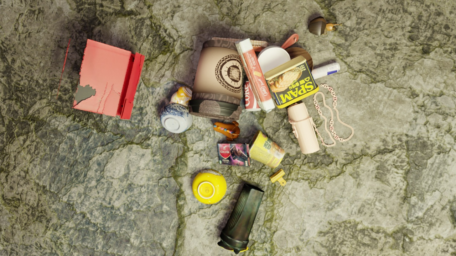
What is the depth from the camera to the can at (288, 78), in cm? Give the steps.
Edge pixels: (270, 90), (311, 70)
True size across the line of sight ≈ 13.8 cm
Size in pixels = √((311 − 270)² + (90 − 70)²) = 46 px
Focal length ≈ 330 px
Depth = focal length × true size ÷ size in pixels = 330 × 13.8 ÷ 46 = 99.0 cm
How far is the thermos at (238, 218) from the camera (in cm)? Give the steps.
Edge pixels: (252, 185), (230, 250)
True size across the line of sight ≈ 22.4 cm
Size in pixels = √((252 − 230)² + (250 − 185)²) = 69 px
Depth = focal length × true size ÷ size in pixels = 330 × 22.4 ÷ 69 = 107.1 cm
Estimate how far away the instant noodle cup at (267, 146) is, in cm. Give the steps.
Edge pixels: (251, 140), (280, 163)
True size across the line of sight ≈ 11.7 cm
Size in pixels = √((280 − 251)² + (163 − 140)²) = 37 px
Depth = focal length × true size ÷ size in pixels = 330 × 11.7 ÷ 37 = 104.4 cm
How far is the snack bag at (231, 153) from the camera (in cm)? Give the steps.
Edge pixels: (218, 154), (249, 154)
True size across the line of sight ≈ 10.1 cm
Size in pixels = 249 − 218 = 31 px
Depth = focal length × true size ÷ size in pixels = 330 × 10.1 ÷ 31 = 107.5 cm
